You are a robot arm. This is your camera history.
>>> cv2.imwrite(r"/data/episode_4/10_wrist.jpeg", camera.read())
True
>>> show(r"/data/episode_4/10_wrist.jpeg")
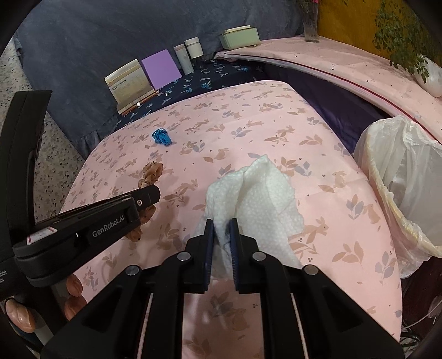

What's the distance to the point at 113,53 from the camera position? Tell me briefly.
56.5 cm from the camera.
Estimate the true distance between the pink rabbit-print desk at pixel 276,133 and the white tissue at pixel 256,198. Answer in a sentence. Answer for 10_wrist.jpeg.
That's roughly 14.5 cm.
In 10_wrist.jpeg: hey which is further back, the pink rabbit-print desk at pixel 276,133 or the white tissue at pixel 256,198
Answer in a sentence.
The pink rabbit-print desk sits farther back.
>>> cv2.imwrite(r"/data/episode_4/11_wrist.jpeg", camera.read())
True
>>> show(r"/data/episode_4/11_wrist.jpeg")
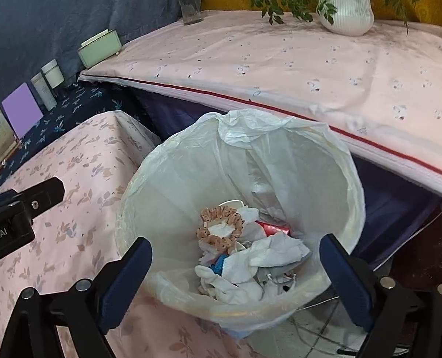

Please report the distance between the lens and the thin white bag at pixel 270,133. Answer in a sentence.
That's 27.5 cm.
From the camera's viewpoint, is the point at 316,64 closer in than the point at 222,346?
No
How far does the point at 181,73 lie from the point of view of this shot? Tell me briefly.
Maybe 38.1 cm.
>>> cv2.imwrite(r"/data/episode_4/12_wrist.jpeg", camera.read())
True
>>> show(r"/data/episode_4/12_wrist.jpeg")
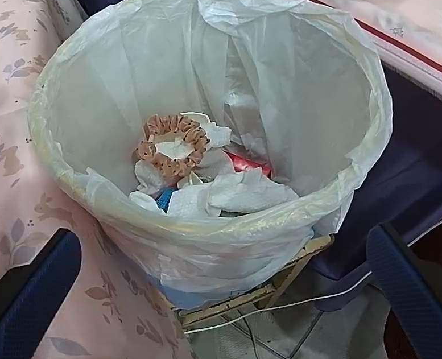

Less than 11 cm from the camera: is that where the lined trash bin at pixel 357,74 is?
No
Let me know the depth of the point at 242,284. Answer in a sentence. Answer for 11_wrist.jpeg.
I'd estimate 29.0 cm.
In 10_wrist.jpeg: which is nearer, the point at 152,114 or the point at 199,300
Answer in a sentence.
Pretty sure it's the point at 199,300.
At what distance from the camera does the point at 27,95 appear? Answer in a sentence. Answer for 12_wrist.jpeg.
The camera is 22.9 cm from the point at 27,95.
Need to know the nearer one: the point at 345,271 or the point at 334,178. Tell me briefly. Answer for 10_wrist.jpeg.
Going with the point at 345,271.
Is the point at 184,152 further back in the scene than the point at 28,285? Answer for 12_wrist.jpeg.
Yes
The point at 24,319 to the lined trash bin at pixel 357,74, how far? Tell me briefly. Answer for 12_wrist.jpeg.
About 25.4 cm, straight-line.
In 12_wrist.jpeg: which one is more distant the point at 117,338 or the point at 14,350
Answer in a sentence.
The point at 117,338 is more distant.
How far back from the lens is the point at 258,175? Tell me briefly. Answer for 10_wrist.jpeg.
14.4 cm from the camera.
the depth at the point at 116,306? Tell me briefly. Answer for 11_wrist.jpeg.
Maybe 7.1 cm.
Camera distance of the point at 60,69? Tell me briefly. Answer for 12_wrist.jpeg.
Roughly 23.6 cm.
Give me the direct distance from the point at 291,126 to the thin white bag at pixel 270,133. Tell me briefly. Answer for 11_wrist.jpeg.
Roughly 2.9 cm in a straight line.
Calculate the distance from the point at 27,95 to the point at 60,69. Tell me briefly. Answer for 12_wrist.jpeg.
Somewhere around 3.3 cm.
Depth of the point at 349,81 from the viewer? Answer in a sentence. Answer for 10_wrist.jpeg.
It's about 26.0 cm away.
